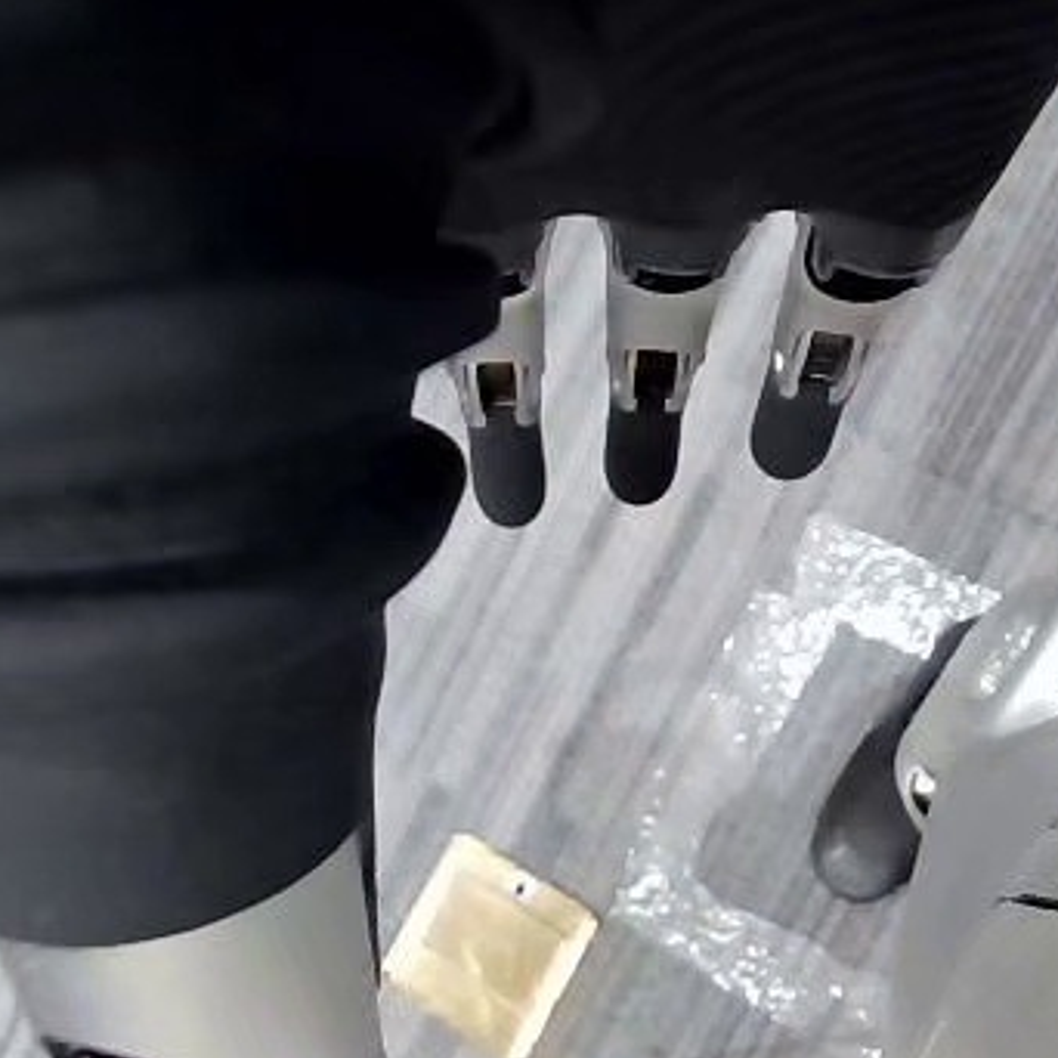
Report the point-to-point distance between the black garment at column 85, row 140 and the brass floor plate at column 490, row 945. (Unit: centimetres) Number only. 58.8
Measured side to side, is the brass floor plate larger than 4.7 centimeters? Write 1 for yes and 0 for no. 1
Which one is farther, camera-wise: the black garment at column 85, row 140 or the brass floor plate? brass floor plate
